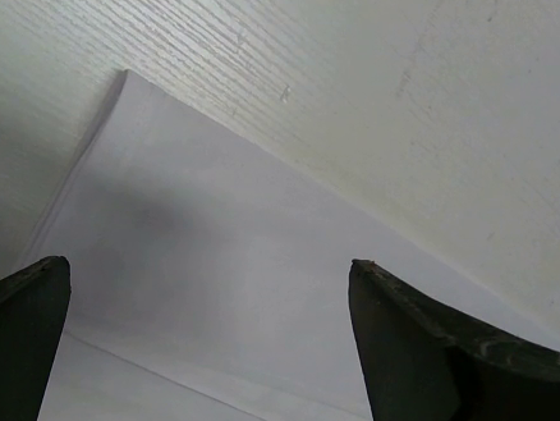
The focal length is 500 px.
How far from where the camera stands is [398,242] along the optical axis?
0.287 metres

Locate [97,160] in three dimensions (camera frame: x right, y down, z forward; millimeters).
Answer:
(-76, -21, 202)

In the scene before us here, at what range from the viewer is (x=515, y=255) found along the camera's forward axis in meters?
0.334

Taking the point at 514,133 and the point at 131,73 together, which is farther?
the point at 514,133

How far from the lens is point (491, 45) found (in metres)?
0.274

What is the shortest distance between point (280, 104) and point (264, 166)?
0.030 m

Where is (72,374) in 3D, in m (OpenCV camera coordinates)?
(-0.097, 0.077, 0.225)

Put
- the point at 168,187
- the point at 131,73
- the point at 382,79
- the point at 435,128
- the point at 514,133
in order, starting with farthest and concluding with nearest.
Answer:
the point at 514,133, the point at 435,128, the point at 382,79, the point at 168,187, the point at 131,73

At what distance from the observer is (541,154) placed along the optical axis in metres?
0.315

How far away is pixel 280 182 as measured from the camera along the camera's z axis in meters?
0.243

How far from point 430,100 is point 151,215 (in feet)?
0.504

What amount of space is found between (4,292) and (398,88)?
0.682 feet

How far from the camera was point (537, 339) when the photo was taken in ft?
1.221

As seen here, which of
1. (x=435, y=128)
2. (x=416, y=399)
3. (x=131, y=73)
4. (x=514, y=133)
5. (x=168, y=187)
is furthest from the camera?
(x=514, y=133)

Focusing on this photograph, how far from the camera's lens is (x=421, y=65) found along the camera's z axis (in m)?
0.259

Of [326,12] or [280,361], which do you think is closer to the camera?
[326,12]

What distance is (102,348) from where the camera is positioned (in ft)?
0.747

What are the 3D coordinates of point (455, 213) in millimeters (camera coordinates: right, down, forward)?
(100, 1, 299)

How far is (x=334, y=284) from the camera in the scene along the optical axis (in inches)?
10.89

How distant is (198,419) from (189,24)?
198mm

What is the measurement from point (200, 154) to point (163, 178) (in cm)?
2.0

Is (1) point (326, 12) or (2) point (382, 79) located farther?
(2) point (382, 79)
